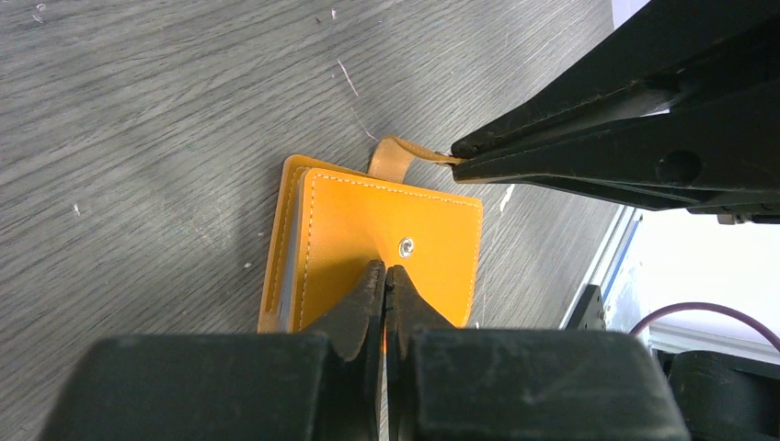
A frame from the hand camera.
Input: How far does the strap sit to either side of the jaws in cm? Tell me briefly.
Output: My estimate is 0.6 cm to the right.
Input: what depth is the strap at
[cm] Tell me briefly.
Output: 18.5 cm from the camera.
